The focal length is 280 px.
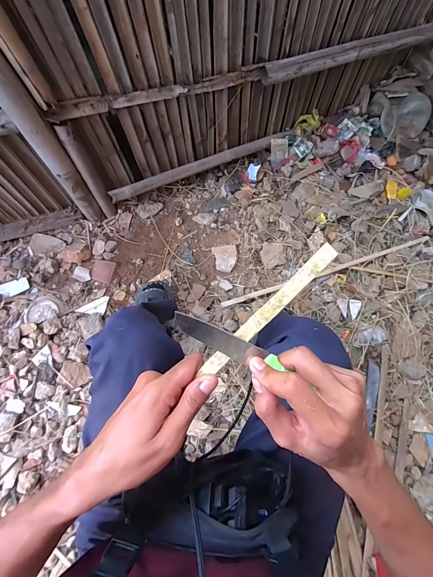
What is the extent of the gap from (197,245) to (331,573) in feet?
3.44

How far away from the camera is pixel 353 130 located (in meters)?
1.23

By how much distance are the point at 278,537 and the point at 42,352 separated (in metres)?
0.93

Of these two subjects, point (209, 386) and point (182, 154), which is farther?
point (182, 154)

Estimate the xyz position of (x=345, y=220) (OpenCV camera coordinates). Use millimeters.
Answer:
(524, -280, 1100)

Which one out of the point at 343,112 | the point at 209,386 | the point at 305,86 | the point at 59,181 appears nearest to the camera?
the point at 209,386

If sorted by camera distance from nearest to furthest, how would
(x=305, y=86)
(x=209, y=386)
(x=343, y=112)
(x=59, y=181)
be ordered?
(x=209, y=386)
(x=59, y=181)
(x=305, y=86)
(x=343, y=112)

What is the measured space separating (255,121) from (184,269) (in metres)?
0.69

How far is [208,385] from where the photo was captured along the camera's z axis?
267mm

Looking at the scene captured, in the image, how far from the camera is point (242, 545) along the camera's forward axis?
342 mm

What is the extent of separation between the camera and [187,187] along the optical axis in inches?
48.36

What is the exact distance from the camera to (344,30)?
3.086 ft

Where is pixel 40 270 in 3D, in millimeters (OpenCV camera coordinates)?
(-679, -75, 1108)

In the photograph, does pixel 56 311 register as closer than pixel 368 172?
Yes

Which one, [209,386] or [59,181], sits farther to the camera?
[59,181]

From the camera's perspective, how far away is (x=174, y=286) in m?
1.07

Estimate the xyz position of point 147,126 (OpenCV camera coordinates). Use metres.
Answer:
(-0.237, -0.563, 0.950)

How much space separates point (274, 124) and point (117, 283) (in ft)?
3.12

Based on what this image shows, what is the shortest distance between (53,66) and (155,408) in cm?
90.4

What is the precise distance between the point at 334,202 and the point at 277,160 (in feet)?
1.08

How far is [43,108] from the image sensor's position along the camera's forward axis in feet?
2.48

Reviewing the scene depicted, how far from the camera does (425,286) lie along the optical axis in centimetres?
102.3

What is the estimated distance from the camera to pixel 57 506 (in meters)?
0.26
